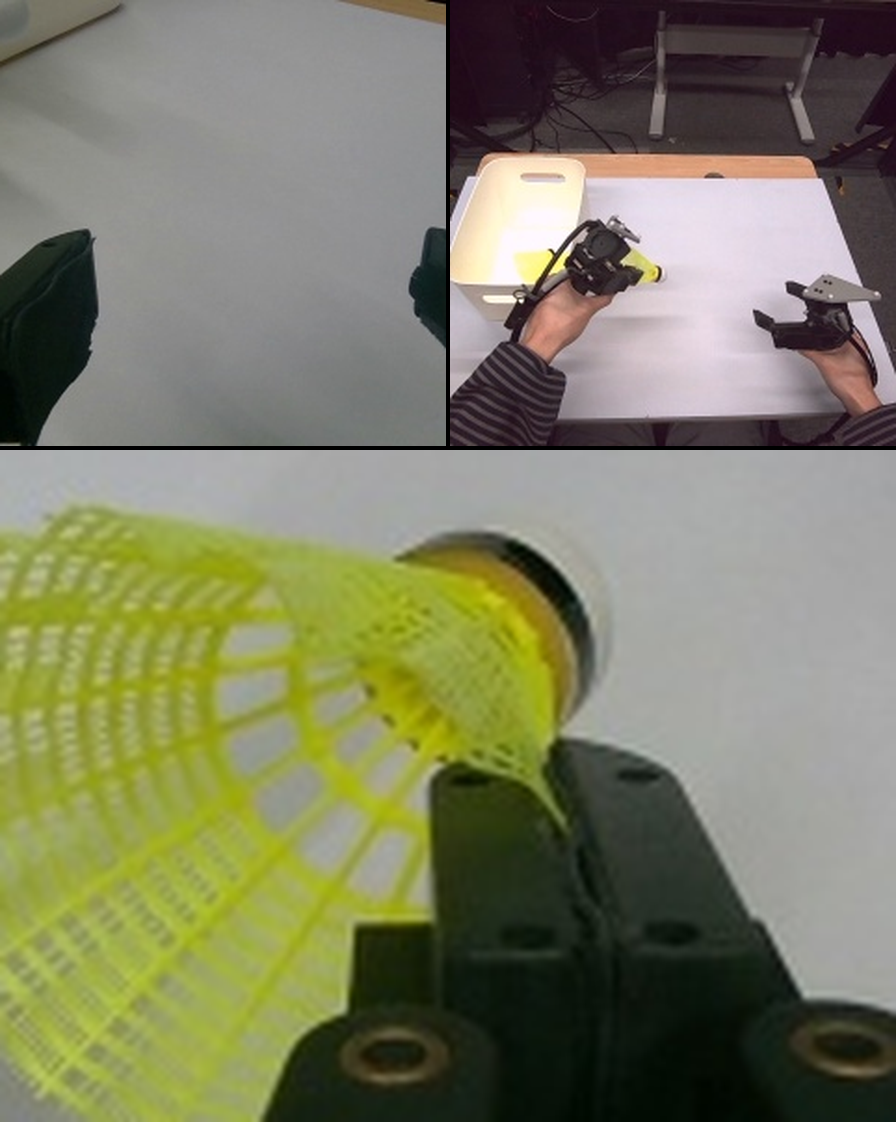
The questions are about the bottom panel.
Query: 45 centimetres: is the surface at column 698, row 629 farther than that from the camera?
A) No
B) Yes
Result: A)
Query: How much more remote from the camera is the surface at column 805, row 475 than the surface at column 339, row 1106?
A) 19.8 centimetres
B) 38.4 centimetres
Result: A)
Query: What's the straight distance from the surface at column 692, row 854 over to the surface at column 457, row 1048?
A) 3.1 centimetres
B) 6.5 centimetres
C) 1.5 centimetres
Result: A)
